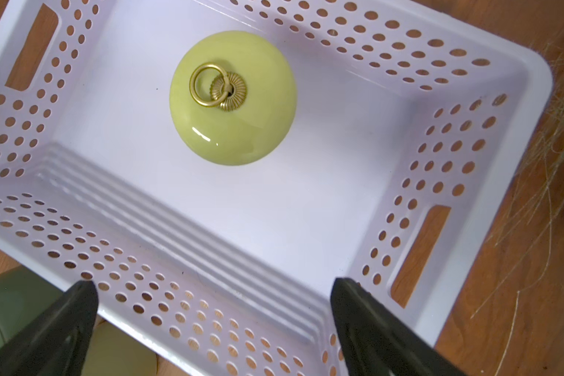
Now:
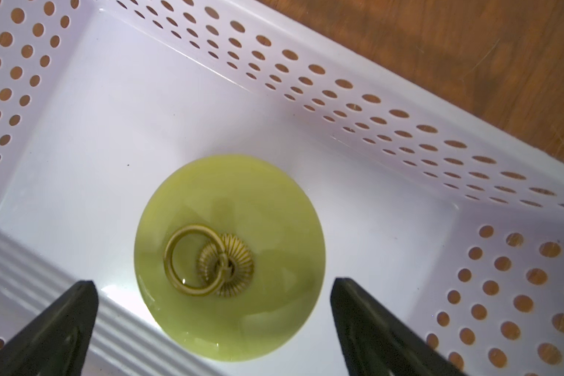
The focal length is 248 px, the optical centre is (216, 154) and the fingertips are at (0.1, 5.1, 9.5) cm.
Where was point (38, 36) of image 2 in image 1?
out of view
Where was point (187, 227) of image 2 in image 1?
[204, 64]
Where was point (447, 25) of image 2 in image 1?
out of view
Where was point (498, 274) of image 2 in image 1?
[443, 136]
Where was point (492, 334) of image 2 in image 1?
[435, 175]
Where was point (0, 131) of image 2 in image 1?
[65, 60]
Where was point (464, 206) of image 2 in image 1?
[424, 100]
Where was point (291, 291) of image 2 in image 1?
[268, 117]
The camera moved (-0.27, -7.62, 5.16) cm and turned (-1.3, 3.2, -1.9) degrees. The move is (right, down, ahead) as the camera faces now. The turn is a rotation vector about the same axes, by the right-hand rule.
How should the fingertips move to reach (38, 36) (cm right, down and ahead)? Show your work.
In image 1: out of view, so can't triangulate
Depth by eye: about 16.3 cm
Right of the camera: about -11.7 cm
Down from the camera: about -7.2 cm
Offset = (right, down, depth) - fingertips = (-11.7, -7.2, 16.3) - (0.1, 5.1, 9.5) = (-11.8, -12.3, 6.8) cm
Is that point where the fingertips would close? no
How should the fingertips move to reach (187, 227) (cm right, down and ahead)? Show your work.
In image 1: (204, 64)
Lens distortion: small, but non-square pixels can throw off triangulation
Depth by eye: about 9.2 cm
Right of the camera: about -1.1 cm
Down from the camera: about 2.5 cm
Offset = (right, down, depth) - fingertips = (-1.1, 2.5, 9.2) - (0.1, 5.1, 9.5) = (-1.2, -2.6, -0.3) cm
Is that point where the fingertips would close? no
